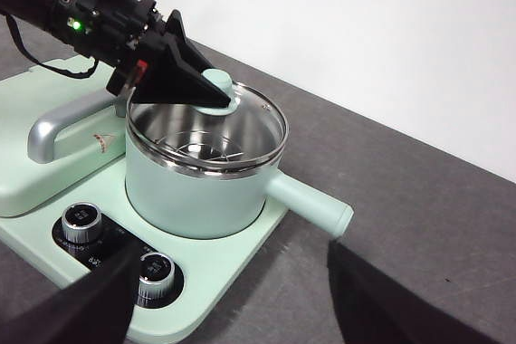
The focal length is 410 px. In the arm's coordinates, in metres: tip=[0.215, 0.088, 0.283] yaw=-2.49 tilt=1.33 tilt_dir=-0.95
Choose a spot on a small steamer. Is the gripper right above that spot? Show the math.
Small steamer: pixel (195, 191)
Spot straight below the gripper: below the image
Offset right in the image: about -0.015 m
Offset up in the image: about 0.189 m
Image right, in the arm's axes = (cos(yaw), sin(yaw)) = (cos(-2.49), sin(-2.49)) = (-0.795, -0.606)
Image up, in the arm's axes = (-sin(yaw), cos(yaw)) = (0.606, -0.795)
Move = offset right * image right + offset up * image up = -0.015 * (-0.795, -0.606) + 0.189 * (0.606, -0.795) = (0.126, -0.141) m
Goal = tip + move = (0.215, 0.088) + (0.126, -0.141) = (0.341, -0.053) m
Distance to move = sqrt(0.126^2 + (-0.141)^2) = 0.189 m
Lined up (within 0.02 m)? 0.189 >= 0.02, so no
